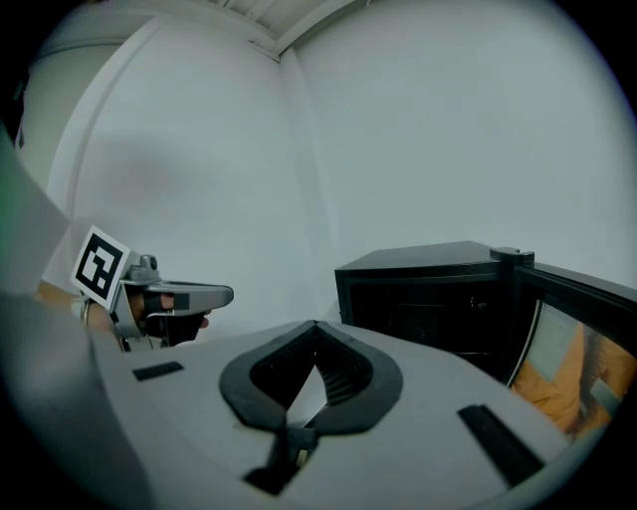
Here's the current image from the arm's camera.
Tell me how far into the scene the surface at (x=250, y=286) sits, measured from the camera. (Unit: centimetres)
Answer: about 53.3 centimetres
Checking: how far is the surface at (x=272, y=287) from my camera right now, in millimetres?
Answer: about 605 millimetres
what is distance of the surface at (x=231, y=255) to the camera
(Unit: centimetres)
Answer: about 48.9 centimetres
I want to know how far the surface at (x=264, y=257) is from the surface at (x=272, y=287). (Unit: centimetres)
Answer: about 13.0 centimetres
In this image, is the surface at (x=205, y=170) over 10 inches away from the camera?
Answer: yes
